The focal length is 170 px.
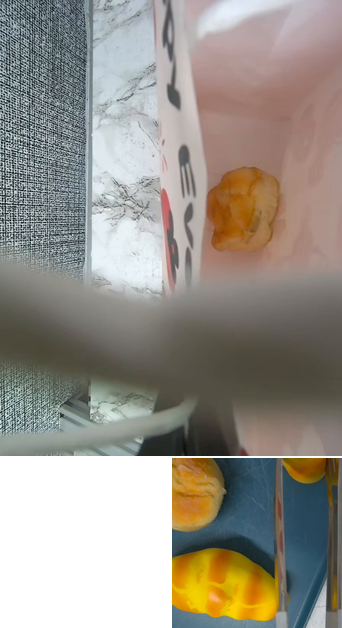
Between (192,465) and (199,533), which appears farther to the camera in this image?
(199,533)

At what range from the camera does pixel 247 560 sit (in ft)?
0.54

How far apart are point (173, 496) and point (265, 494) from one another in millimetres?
73

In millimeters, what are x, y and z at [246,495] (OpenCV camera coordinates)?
(-7, -43, 180)

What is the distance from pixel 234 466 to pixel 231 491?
22 mm

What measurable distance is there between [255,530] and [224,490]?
0.04 meters

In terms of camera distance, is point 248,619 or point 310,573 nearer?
point 310,573

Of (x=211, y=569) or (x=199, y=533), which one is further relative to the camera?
(x=199, y=533)

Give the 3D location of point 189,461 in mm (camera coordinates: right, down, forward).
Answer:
(-46, -56, 152)

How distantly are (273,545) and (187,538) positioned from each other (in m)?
0.09

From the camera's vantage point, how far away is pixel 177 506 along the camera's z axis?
0.512ft

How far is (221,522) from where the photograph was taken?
18.8cm

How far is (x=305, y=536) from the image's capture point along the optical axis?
6.66 inches

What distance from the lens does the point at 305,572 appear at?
0.564ft

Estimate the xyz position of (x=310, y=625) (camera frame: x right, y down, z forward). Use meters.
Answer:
(0.060, 0.090, 0.180)

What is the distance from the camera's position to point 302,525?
169mm

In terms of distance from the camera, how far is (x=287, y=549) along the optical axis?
0.572 feet

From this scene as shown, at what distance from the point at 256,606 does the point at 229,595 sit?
0.96 inches

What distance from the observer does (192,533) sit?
0.644 feet

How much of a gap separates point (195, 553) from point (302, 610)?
0.382ft

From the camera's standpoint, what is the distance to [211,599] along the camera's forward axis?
154mm
